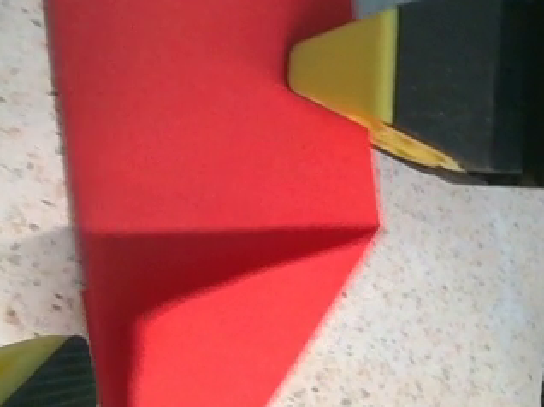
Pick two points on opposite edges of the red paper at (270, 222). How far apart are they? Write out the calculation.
Physical size ≈ 10.1 cm
Opposite edges: (81, 246), (375, 210)
Size in the image = √((375 − 81)² + (246 − 210)²) = 296 px
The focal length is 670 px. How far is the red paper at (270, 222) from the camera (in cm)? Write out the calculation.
Depth = focal length × physical size ÷ size in the image = 670 × 10.1 ÷ 296 = 22.9 cm
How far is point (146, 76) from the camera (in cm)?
20.6
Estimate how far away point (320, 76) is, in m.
0.21
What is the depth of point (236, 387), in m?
0.23
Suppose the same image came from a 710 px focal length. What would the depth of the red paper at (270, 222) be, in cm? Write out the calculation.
Depth = focal length × physical size ÷ size in the image = 710 × 10.1 ÷ 296 = 24.2 cm
